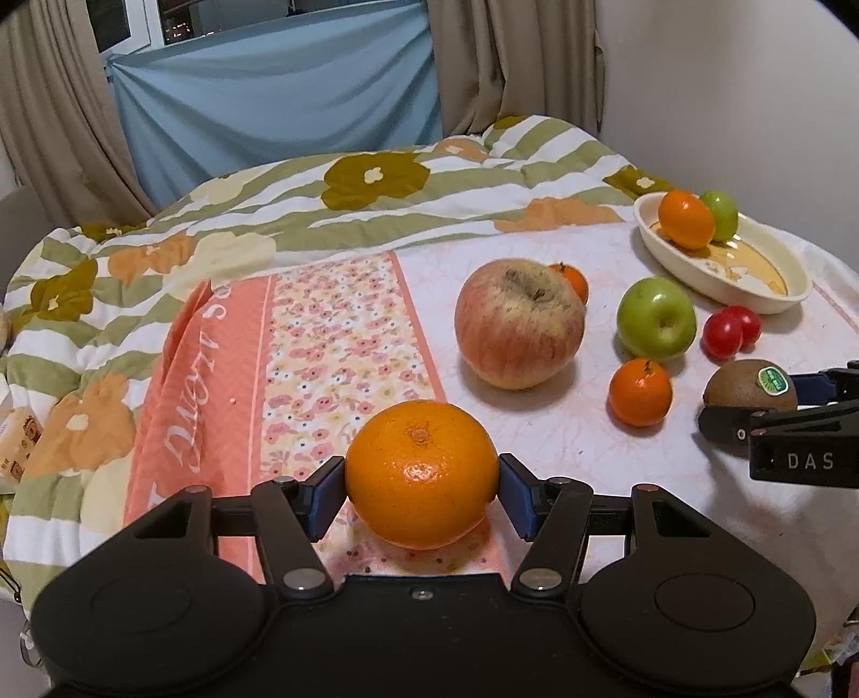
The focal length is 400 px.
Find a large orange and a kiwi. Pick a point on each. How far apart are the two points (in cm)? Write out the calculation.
Large orange: at (422, 466), depth: about 12.5 cm
Kiwi: at (735, 386), depth: about 16.8 cm
Difference across the image: about 17.1 cm
Depth difference = 16.8 - 12.5 = 4.3 cm
Straight-line distance = sqrt(difference across the image^2 + depth difference^2) = sqrt(17.1^2 + 4.3^2) = 17.6 cm
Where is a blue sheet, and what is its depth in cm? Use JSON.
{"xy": [341, 78], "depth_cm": 111.7}
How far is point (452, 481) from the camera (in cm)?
12.4
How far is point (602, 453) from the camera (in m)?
0.191
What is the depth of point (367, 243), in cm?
72.6
